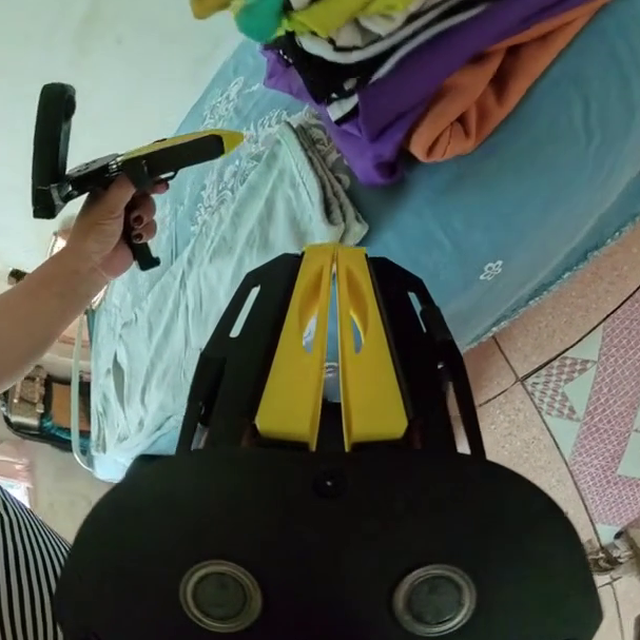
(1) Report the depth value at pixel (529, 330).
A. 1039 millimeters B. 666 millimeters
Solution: B
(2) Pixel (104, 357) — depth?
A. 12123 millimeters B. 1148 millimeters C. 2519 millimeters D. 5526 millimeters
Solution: B
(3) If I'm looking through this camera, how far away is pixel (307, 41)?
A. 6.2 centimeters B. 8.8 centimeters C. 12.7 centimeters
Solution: C
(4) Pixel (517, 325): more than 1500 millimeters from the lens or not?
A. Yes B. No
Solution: B
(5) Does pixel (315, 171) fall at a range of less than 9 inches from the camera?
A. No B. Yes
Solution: A
